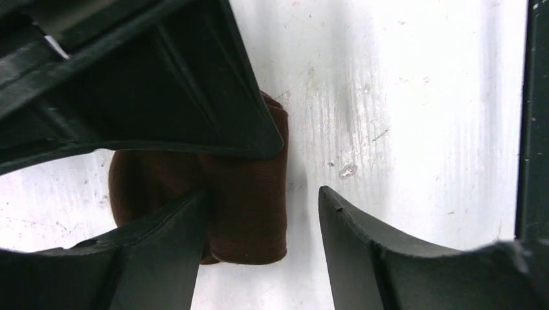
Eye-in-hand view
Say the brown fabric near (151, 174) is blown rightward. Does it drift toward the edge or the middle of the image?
the middle

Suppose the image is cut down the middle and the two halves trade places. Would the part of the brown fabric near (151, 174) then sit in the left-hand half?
no

